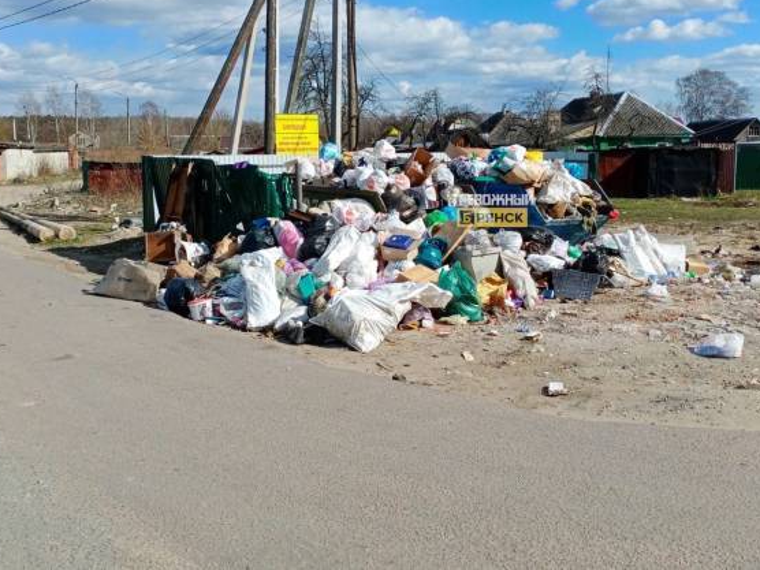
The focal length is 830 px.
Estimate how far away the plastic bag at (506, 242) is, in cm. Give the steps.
Edge pixels: (493, 240), (523, 240)
Real span ≈ 38.4 cm
Span in the image = 523 - 493 = 30 px
Depth = focal length × real span / span in the image = 830 × 38.4 / 30 = 1062.4 cm
